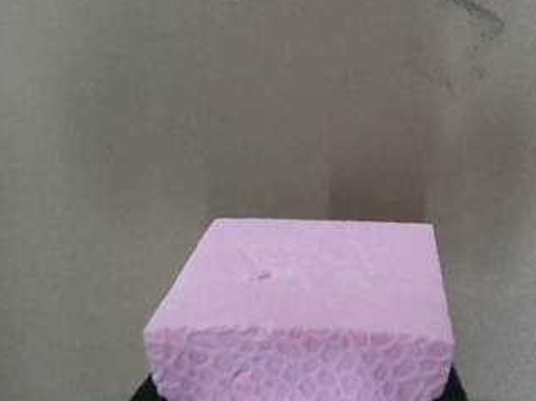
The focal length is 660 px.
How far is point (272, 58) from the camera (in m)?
0.195
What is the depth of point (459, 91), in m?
0.184
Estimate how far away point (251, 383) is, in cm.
12.2
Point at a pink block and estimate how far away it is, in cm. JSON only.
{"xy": [299, 339], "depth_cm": 12.0}
